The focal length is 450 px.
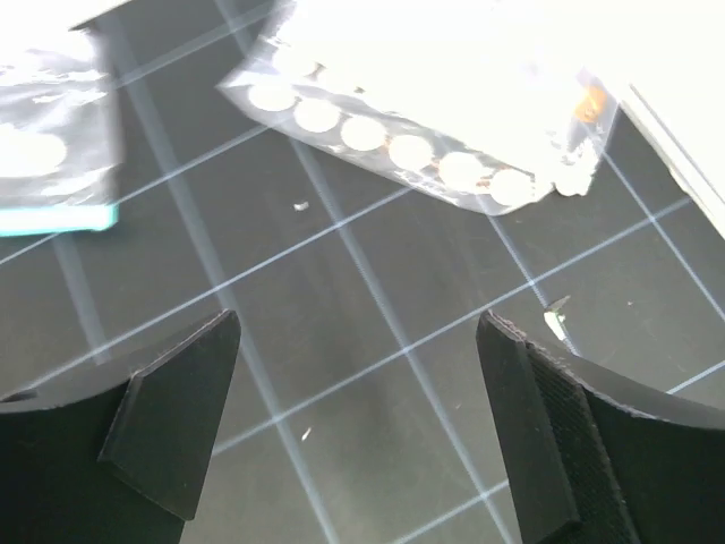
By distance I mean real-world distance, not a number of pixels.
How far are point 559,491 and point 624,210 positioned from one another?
302 mm

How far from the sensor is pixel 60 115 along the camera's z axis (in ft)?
1.208

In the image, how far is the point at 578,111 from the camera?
0.318m

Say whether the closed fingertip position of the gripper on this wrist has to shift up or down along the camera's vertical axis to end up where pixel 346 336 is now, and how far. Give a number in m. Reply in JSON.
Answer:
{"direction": "down", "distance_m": 0.029}

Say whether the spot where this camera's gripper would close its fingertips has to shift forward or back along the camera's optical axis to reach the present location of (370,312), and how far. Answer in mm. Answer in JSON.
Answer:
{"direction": "forward", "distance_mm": 179}

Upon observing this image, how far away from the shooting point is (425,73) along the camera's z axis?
0.328 metres

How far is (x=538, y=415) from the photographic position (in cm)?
10.1

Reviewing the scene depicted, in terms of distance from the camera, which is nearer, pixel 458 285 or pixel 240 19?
pixel 458 285

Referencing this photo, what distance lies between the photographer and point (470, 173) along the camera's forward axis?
1.128 feet

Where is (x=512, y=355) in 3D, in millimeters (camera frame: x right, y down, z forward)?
(40, 23, 119)

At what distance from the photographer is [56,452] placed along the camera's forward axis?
0.063 metres

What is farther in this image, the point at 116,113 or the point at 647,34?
the point at 116,113

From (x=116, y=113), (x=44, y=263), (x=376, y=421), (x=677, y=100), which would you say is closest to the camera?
(x=376, y=421)

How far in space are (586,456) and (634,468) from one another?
15 millimetres

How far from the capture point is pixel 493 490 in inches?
11.55

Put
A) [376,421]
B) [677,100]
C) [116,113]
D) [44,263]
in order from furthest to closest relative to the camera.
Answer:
[116,113]
[44,263]
[677,100]
[376,421]

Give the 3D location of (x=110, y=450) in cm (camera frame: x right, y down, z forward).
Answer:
(-4.4, 3.1, 7.6)

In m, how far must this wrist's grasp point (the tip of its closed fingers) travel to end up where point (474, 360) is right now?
0.189

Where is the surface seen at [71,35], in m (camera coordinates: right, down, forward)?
(-0.241, -0.194, 0.362)

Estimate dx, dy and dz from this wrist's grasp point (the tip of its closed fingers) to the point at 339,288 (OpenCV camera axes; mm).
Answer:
(-16, -5, 185)

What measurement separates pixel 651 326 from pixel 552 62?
0.662 ft

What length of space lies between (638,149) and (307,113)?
26.1 centimetres

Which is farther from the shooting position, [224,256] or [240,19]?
[240,19]

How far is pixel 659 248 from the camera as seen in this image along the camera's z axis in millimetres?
322

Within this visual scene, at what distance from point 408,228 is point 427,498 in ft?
0.625

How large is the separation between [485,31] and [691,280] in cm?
23.6

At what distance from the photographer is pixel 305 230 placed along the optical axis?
34.8 centimetres
